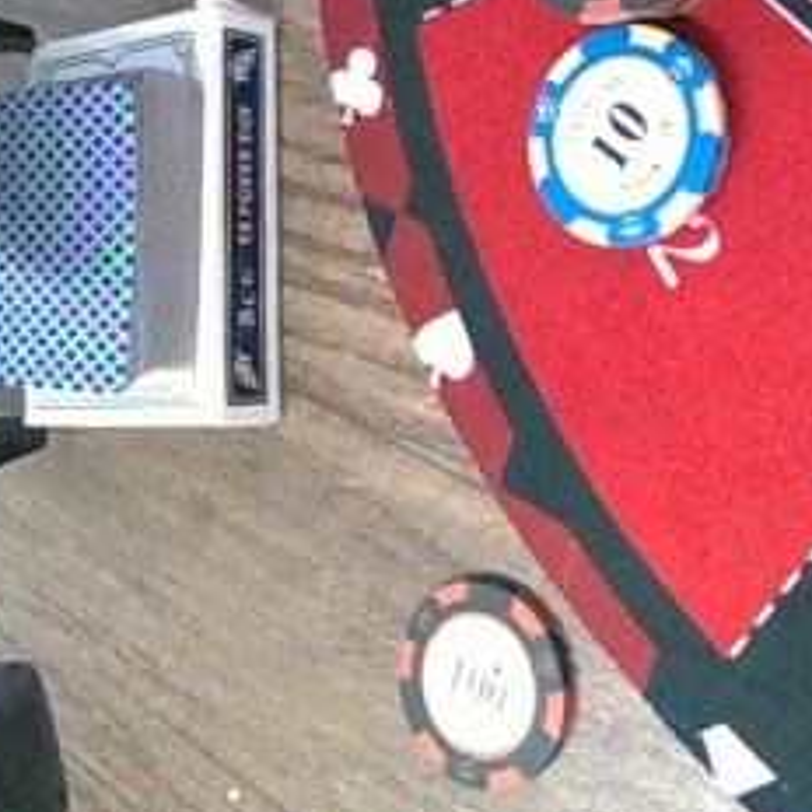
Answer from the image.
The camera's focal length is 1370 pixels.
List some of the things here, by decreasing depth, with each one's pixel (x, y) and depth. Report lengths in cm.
- black poker chip: [484, 677], 26.2 cm
- blue poker chip: [628, 134], 24.4 cm

